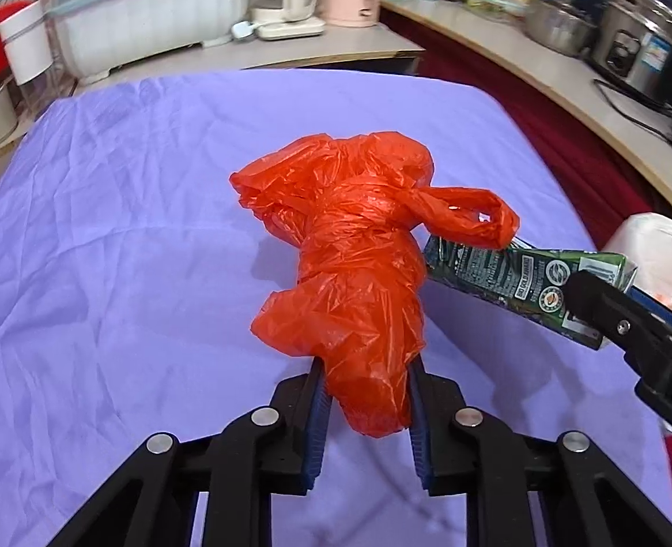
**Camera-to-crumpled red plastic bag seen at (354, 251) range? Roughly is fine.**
about 11 cm

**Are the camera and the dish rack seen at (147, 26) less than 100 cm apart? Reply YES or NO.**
YES

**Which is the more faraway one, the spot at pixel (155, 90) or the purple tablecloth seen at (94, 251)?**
the spot at pixel (155, 90)

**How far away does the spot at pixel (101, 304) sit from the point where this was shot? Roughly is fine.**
about 21 cm

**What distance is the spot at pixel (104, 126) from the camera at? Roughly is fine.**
about 33 cm

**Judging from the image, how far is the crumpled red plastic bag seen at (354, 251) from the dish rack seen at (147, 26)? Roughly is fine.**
about 64 cm

